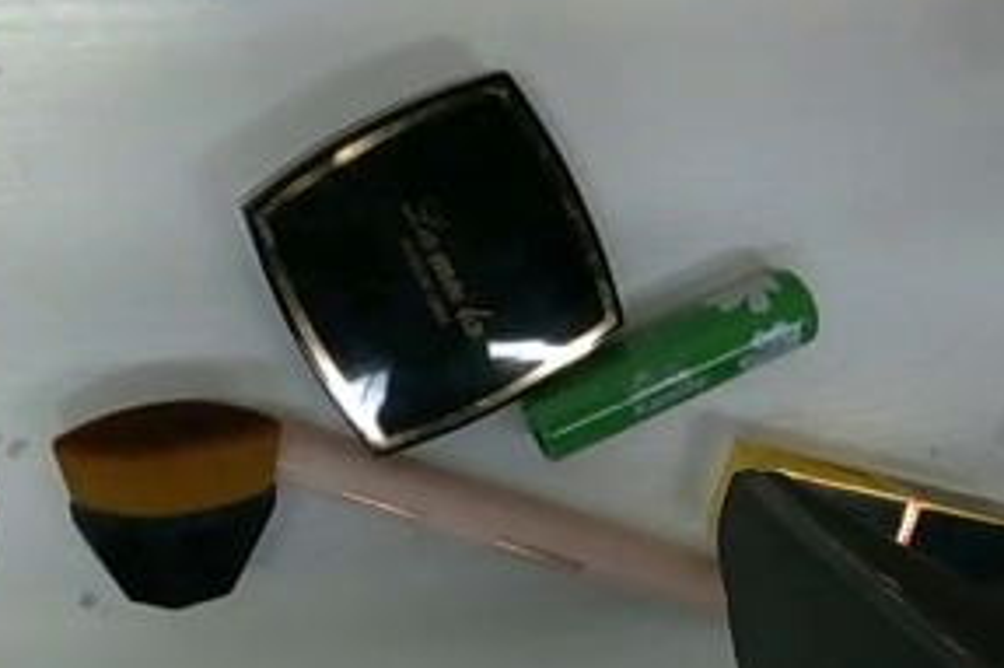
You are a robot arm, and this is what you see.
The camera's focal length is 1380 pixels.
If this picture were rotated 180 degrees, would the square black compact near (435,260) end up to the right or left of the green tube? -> Right.
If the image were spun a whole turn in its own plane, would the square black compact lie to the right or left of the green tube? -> Left.
